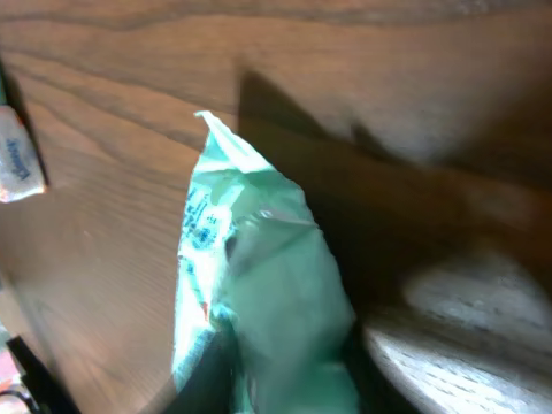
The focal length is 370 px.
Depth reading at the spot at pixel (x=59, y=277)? Close to 0.297 m.
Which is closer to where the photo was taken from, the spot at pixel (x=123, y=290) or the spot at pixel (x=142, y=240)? Closer: the spot at pixel (x=142, y=240)
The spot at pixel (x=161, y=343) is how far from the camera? The depth is 0.199 m.
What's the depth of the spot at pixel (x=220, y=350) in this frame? 0.071 m, roughly.
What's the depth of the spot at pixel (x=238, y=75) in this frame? 0.098 m or so.
